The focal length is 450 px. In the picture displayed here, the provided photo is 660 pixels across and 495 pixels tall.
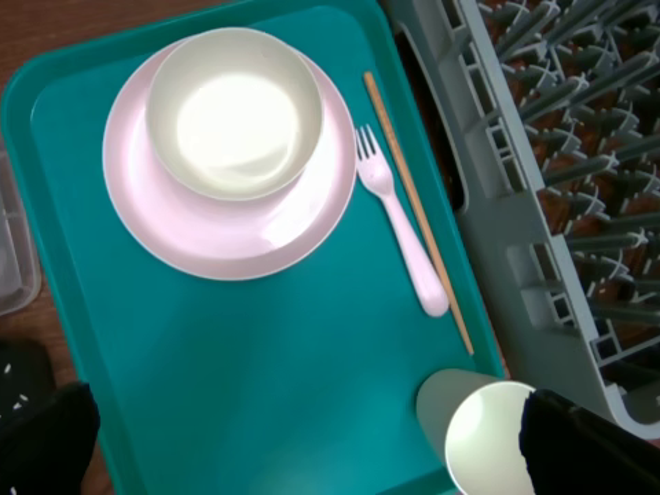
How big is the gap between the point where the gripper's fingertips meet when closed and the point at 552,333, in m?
0.251

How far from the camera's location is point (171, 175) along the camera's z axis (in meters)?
0.306

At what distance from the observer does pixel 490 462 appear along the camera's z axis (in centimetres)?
28.4

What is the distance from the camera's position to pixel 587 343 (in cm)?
26.9

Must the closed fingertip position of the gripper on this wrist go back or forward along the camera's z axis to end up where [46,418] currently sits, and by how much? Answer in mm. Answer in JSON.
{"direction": "back", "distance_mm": 20}

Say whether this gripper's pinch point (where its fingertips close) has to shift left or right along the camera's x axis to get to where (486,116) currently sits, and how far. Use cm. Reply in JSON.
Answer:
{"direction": "right", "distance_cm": 10.4}

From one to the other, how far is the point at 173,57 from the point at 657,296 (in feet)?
1.346

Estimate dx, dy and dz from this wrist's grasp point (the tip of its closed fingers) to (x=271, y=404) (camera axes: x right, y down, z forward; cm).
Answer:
(-4.0, 8.7, 24.6)

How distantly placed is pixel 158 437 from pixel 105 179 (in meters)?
0.200

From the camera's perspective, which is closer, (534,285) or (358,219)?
(534,285)

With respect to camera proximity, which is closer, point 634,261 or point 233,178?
point 233,178

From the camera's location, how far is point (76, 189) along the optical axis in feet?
1.082

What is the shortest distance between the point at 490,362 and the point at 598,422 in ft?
0.966

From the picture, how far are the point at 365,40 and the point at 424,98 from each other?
0.225ft

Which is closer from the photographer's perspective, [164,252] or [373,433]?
[164,252]

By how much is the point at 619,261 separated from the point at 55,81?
45.0cm

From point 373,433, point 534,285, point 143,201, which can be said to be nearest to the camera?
point 534,285

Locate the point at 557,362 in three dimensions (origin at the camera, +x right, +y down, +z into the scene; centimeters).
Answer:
(15.0, 7.6, 30.1)

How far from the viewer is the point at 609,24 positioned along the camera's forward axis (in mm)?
372

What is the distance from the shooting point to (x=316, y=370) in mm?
346

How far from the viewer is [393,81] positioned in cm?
35.4

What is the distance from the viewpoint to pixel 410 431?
35.3cm

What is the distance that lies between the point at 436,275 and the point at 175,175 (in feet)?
0.694

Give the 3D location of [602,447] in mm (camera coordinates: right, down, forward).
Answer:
(43, 32, 72)

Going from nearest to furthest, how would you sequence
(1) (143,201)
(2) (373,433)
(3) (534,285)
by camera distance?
(3) (534,285)
(1) (143,201)
(2) (373,433)

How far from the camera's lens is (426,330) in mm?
358

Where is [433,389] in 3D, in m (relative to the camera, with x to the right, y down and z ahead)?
(0.076, 0.105, 0.331)
